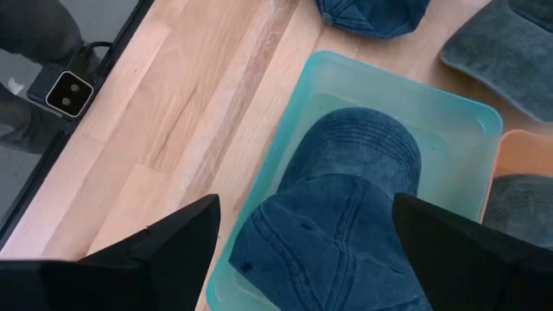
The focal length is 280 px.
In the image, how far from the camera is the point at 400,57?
337mm

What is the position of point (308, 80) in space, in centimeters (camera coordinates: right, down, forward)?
(3.5, -8.5, 31.0)

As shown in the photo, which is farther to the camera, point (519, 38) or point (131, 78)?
point (131, 78)

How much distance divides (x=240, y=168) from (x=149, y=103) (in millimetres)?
142

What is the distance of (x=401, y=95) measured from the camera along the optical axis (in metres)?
0.281

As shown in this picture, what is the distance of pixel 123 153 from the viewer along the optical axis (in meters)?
0.329

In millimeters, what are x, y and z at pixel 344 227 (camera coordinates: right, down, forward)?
(57, 60, 238)

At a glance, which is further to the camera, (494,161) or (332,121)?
(332,121)

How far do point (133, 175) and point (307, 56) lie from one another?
25.1 centimetres

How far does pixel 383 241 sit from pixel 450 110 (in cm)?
14.5

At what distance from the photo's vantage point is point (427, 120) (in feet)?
0.992

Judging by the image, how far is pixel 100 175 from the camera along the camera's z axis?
325 millimetres

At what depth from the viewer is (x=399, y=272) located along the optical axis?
0.662 ft

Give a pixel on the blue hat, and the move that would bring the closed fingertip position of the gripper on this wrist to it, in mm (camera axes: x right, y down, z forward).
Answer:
(341, 215), offset (44, 31, 129)

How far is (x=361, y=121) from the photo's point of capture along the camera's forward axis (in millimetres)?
279

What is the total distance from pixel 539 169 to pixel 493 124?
7.0cm

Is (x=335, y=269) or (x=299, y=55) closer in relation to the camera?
(x=335, y=269)

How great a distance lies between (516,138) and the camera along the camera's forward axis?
0.810ft
